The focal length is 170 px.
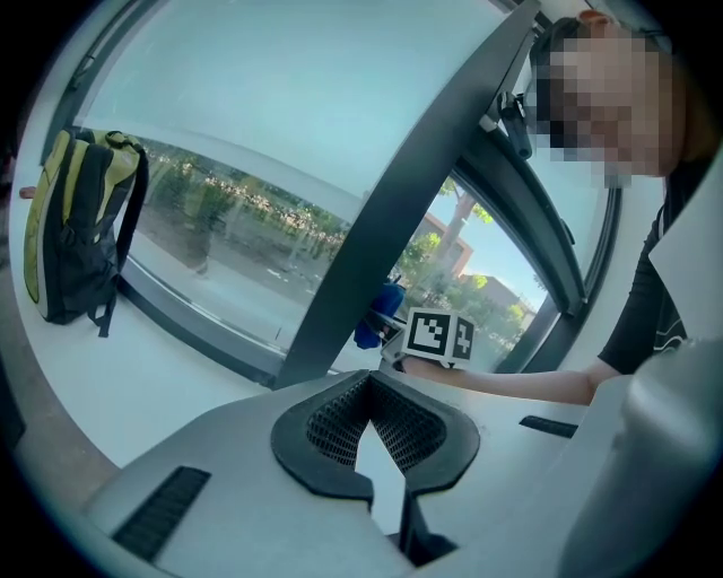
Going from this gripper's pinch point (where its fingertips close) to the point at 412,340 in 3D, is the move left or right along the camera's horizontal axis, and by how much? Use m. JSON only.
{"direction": "right", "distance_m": 0.055}

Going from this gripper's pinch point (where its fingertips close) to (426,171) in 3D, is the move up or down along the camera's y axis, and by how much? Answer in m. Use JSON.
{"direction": "up", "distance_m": 0.206}

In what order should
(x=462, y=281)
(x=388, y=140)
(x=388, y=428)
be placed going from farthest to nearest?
(x=462, y=281) > (x=388, y=140) > (x=388, y=428)

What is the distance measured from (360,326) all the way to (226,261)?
1.159ft

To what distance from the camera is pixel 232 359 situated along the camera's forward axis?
30.7 cm

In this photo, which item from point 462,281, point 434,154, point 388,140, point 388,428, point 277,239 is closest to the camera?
point 388,428

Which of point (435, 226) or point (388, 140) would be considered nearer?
point (388, 140)

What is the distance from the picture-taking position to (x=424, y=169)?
0.190 m

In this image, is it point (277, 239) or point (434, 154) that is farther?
point (277, 239)

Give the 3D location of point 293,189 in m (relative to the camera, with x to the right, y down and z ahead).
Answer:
(-0.139, -0.192, 0.291)

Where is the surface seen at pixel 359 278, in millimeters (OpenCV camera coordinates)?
(-7, -12, 227)

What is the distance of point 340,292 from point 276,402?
0.565 feet

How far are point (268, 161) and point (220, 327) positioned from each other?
1.280 ft

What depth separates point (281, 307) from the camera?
0.399 meters

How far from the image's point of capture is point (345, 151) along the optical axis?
10.45 inches

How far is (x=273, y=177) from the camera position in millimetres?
278

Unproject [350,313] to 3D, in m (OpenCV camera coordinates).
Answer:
(-0.020, 0.037, 0.241)

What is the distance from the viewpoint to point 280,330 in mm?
412

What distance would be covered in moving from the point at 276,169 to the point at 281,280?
23.6 centimetres

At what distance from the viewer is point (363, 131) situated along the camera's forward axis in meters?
0.250

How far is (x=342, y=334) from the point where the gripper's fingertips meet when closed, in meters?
0.148

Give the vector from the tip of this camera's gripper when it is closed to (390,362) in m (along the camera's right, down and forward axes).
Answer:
(0.030, 0.060, 0.131)

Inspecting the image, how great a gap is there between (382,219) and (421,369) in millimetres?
211

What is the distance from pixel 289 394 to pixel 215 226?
17.10 inches

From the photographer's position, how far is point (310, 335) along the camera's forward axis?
0.246 m

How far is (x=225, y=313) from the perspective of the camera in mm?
377

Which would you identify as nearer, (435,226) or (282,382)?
(282,382)
